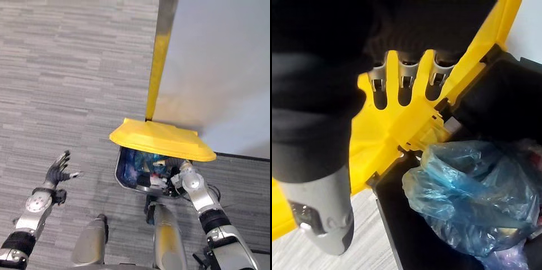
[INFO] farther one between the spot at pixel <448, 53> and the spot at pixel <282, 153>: The spot at pixel <448, 53>
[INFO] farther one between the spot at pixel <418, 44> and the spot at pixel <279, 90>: The spot at pixel <418, 44>
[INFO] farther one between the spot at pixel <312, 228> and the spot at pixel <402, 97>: The spot at pixel <402, 97>
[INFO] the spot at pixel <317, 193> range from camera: 0.064 meters
